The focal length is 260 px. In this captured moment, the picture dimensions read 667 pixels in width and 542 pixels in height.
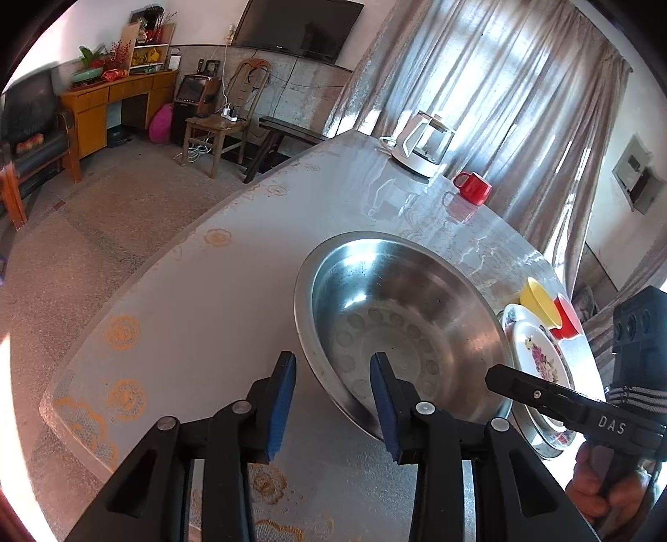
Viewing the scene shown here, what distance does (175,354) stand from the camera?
0.136 m

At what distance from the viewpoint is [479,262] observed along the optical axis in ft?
1.304

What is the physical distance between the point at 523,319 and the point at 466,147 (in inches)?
68.55

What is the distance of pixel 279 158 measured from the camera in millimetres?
1810

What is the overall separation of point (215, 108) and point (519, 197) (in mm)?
2548

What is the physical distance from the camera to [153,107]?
1.501 m

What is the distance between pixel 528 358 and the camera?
24.6 cm

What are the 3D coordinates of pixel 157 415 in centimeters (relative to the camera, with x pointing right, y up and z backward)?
(-9.8, -7.1, -10.8)

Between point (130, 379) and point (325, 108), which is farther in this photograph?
point (325, 108)

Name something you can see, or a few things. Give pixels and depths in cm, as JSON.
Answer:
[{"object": "steel basin", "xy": [400, 329], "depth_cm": 20.9}, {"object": "worktop", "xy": [200, 300], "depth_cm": 16.6}]

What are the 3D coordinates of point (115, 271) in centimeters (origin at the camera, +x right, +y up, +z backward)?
(-104.2, 9.6, -90.7)

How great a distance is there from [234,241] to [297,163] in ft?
0.735

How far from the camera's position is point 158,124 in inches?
60.97

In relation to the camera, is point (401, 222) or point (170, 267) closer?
point (170, 267)

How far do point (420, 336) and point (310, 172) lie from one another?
290 millimetres

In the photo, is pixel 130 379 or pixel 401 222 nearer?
pixel 130 379

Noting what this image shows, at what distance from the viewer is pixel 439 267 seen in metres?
0.211

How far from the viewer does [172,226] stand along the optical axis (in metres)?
1.221
